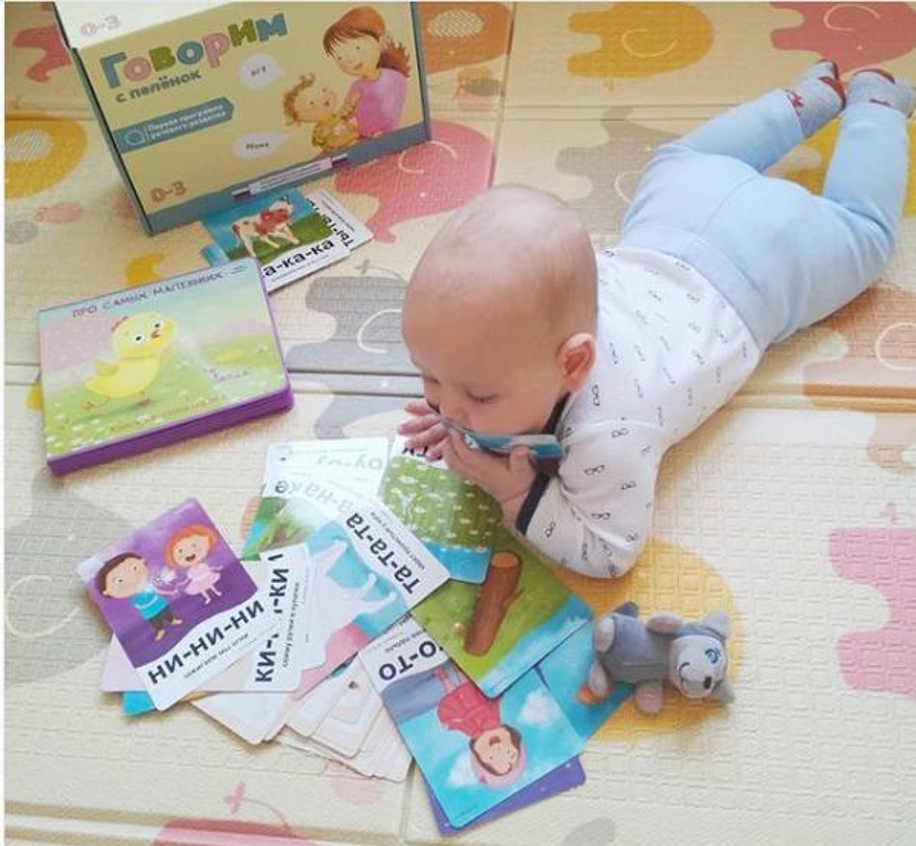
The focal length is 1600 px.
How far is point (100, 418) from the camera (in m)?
1.430
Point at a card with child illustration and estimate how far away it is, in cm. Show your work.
Pixel: (467, 724)
Edges: (364, 649), (539, 777)
Apparent span = sqrt((539 - 364)**2 + (777 - 649)**2) = 217 px
True span ~ 16.8 cm
Depth = focal length * true span / apparent span = 1600 * 16.8 / 217 = 123.9 cm
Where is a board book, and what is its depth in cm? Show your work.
Pixel: (158, 366)
Edges: (45, 406), (271, 323)
Apparent span = sqrt((271 - 45)**2 + (406 - 323)**2) = 241 px
True span ~ 22.0 cm
Depth = focal length * true span / apparent span = 1600 * 22.0 / 241 = 146.1 cm
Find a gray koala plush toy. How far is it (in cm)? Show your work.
Pixel: (661, 657)
Edges: (595, 650), (727, 661)
Apparent span = sqrt((727 - 595)**2 + (661 - 650)**2) = 132 px
True span ~ 10.1 cm
Depth = focal length * true span / apparent span = 1600 * 10.1 / 132 = 122.4 cm
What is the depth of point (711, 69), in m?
1.717
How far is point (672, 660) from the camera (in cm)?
122.0
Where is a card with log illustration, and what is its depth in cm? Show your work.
Pixel: (503, 615)
Edges: (442, 646), (563, 586)
Apparent span = sqrt((563 - 442)**2 + (646 - 586)**2) = 135 px
True span ~ 10.8 cm
Depth = focal length * true span / apparent span = 1600 * 10.8 / 135 = 128.0 cm
